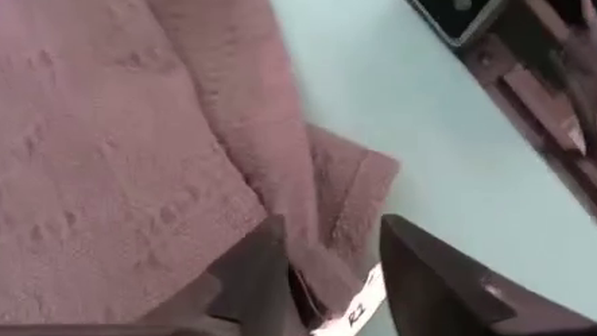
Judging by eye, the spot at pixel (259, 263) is 78 millimeters from the camera.
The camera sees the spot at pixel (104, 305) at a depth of 144 millimeters.
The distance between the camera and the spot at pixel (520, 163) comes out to 193 millimeters.
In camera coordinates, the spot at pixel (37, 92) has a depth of 163 millimeters.
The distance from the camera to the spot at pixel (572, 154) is 198 millimeters.
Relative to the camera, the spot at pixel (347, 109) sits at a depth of 195 millimeters.
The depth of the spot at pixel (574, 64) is 171 millimeters.
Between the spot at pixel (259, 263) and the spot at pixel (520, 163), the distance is 157 millimeters.
